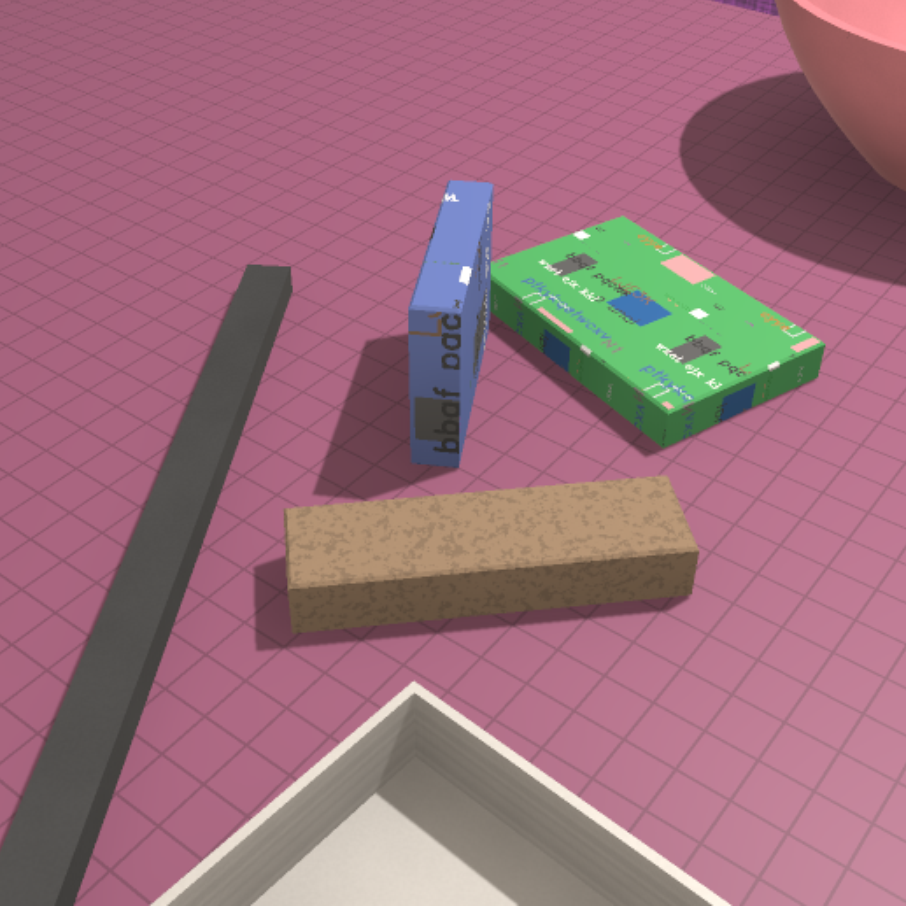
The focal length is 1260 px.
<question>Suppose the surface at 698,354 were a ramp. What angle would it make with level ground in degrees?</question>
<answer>0</answer>
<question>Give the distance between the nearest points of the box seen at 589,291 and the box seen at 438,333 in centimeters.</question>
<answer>0.6</answer>
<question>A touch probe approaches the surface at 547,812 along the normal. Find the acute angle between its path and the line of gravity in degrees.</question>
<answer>90</answer>
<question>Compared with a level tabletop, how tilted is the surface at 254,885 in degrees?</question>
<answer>90</answer>
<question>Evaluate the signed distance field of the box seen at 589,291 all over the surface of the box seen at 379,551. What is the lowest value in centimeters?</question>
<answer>2.8</answer>
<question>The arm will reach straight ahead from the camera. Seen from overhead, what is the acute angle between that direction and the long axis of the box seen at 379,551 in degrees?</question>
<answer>82</answer>
